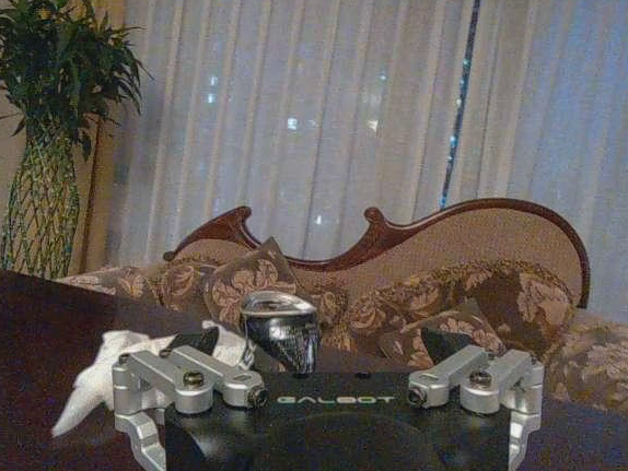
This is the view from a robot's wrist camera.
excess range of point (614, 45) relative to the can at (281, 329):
1.9 m.
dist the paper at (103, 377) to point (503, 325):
1.3 m.
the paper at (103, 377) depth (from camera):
0.3 m.
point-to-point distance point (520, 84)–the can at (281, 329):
2.4 m.
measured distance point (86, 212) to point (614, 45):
3.0 m.
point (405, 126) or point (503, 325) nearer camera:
Point (503, 325).
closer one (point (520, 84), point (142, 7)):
Point (520, 84).
